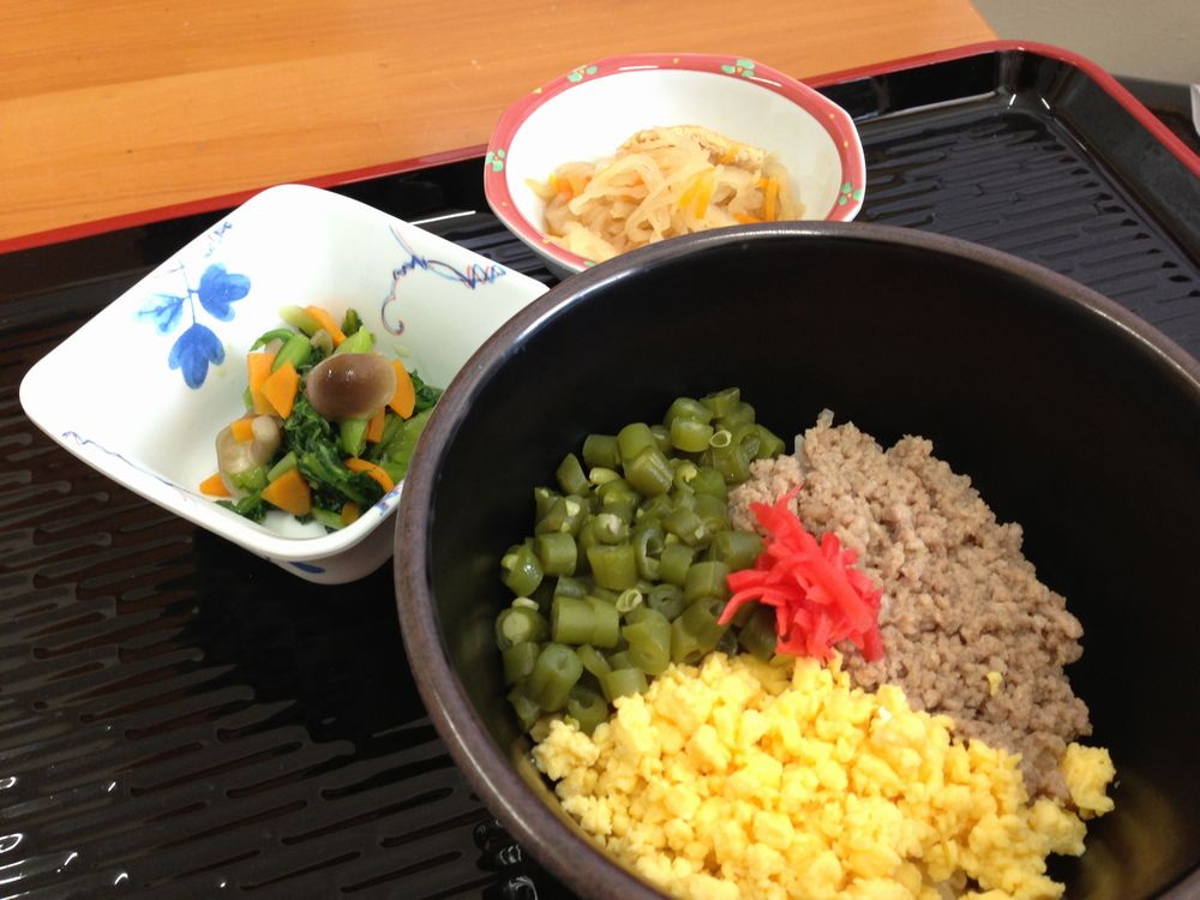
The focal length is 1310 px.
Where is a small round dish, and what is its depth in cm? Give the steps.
Location: (667, 100)
Endpoints: (487, 147), (851, 121)
Apparent span = sqrt((851 - 487)^2 + (147 - 121)^2) = 365 px
Real span: about 10.3 cm
Depth = focal length * real span / apparent span = 1310 * 10.3 / 365 = 37.0 cm
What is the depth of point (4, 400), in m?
0.334
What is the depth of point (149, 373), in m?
0.308
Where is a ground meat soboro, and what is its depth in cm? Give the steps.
Location: (939, 593)
Endpoints: (809, 431), (1065, 798)
Apparent span = sqrt((1065 - 809)^2 + (798 - 431)^2) = 447 px
Real span: about 9.1 cm
Depth = focal length * real span / apparent span = 1310 * 9.1 / 447 = 26.7 cm
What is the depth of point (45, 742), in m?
0.277
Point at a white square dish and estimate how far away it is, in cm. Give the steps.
Location: (208, 336)
Endpoints: (64, 444), (474, 253)
Apparent span = sqrt((474 - 64)^2 + (444 - 253)^2) = 452 px
Real span: about 11.0 cm
Depth = focal length * real span / apparent span = 1310 * 11.0 / 452 = 31.9 cm
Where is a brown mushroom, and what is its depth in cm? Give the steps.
Location: (351, 385)
Endpoints: (306, 394), (395, 376)
Apparent span = sqrt((395 - 306)^2 + (394 - 376)^2) = 91 px
Real span: about 2.1 cm
Depth = focal length * real span / apparent span = 1310 * 2.1 / 91 = 30.2 cm
